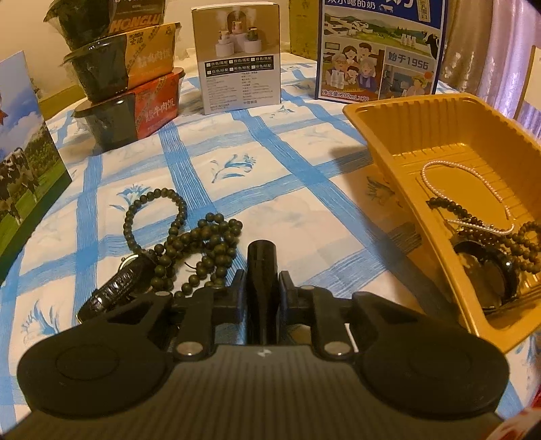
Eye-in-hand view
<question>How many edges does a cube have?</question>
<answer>A cube has twelve edges.</answer>
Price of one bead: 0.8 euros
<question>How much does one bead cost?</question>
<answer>0.8 euros</answer>
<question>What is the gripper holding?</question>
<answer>It is holding an upright, dark, slender object between its black jaws.</answer>
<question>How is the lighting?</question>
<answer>The scene is brightly and evenly lit, with no heavy shadows.</answer>
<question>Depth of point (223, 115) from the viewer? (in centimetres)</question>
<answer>36.9</answer>
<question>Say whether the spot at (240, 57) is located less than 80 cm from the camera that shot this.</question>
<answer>Yes</answer>
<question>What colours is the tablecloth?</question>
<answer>Blue and white</answer>
